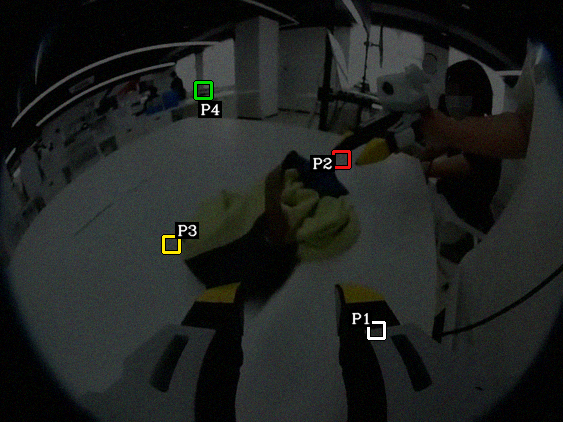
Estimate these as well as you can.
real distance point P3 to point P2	38.2 cm.
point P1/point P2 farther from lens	Point P2.
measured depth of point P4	365.6 cm.
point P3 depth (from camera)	20.8 cm.
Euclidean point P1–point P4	516.1 cm.
